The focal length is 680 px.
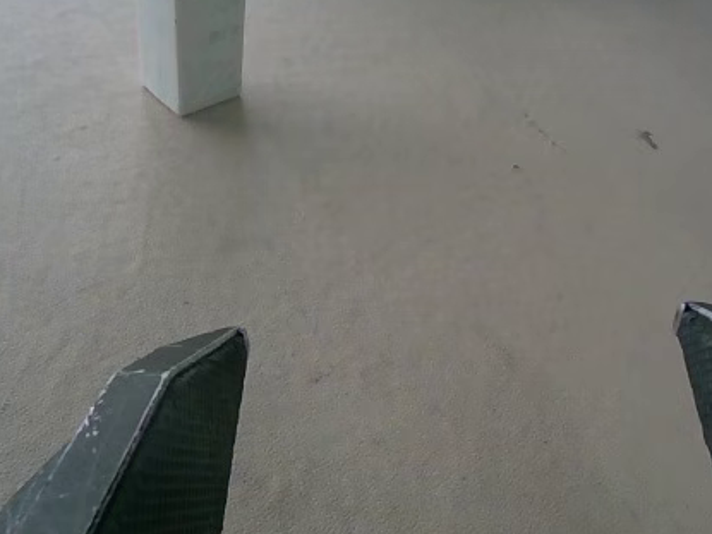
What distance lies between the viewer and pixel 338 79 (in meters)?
0.202

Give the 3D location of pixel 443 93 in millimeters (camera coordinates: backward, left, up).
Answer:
(-206, -27, 52)

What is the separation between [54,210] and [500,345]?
10.1cm

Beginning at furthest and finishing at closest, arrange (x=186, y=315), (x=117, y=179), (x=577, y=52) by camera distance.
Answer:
(x=577, y=52), (x=117, y=179), (x=186, y=315)

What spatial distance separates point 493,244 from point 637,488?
0.066 metres

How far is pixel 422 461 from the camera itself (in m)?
0.123

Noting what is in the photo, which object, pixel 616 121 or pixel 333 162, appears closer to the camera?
pixel 333 162

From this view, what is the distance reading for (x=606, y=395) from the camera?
138mm

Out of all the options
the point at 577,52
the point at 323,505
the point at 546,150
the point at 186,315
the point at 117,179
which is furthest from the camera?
the point at 577,52

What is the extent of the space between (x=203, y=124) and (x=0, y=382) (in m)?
0.083

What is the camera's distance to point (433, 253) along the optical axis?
15.9 cm

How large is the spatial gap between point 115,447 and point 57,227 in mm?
95

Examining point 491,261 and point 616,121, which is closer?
point 491,261

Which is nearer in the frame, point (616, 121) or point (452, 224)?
point (452, 224)

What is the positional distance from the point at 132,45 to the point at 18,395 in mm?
113

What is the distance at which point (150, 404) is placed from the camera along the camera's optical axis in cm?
7.1

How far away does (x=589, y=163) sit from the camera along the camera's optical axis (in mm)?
193

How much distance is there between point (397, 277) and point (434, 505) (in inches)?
2.12

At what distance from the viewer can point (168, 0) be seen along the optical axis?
0.536 ft

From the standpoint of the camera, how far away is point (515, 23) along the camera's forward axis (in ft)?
0.806

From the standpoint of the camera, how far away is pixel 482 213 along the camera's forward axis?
0.562 feet

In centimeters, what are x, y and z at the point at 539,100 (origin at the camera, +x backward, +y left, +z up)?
(-21.3, -5.8, 5.2)

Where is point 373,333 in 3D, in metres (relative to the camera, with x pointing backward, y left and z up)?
(-0.142, -0.004, -0.014)
